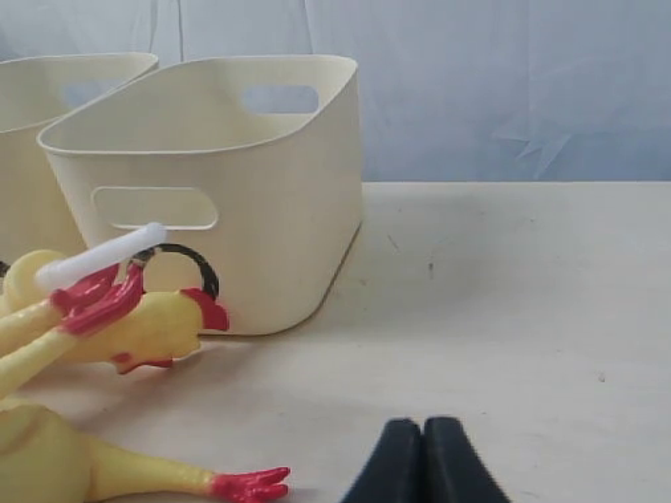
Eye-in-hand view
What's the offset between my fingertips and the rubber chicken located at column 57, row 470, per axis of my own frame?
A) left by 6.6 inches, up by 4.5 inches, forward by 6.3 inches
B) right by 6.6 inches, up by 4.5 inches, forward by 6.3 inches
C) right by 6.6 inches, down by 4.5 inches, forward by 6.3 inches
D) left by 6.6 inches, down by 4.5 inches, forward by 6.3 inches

D

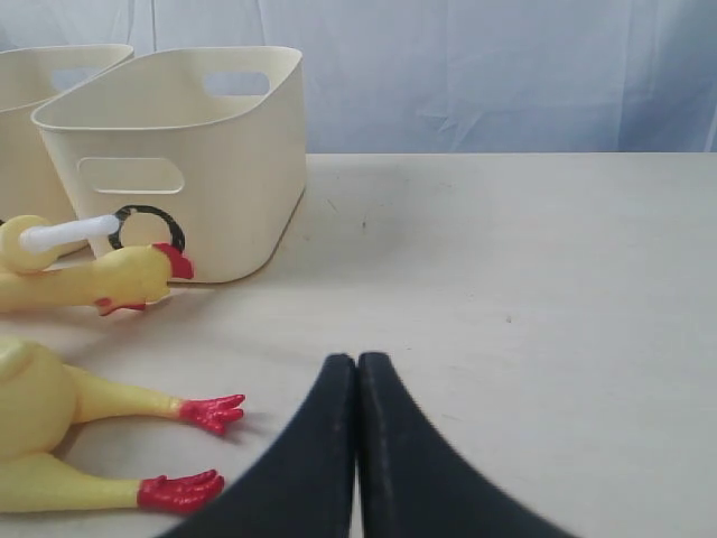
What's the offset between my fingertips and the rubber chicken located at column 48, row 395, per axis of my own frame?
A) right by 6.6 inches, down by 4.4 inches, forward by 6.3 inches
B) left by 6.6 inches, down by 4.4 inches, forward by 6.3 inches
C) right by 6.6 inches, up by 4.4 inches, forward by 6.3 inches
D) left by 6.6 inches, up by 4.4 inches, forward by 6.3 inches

B

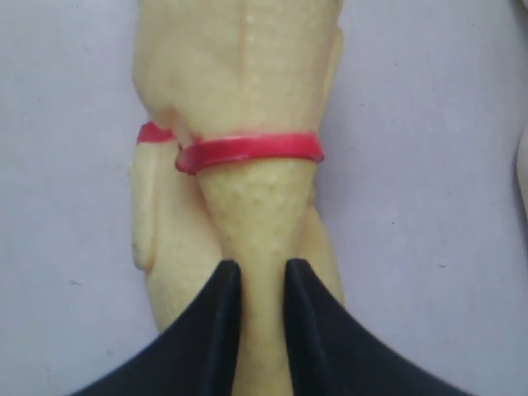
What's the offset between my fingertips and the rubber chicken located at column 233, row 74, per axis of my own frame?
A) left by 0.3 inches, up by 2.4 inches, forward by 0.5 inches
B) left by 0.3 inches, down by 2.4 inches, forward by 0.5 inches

A

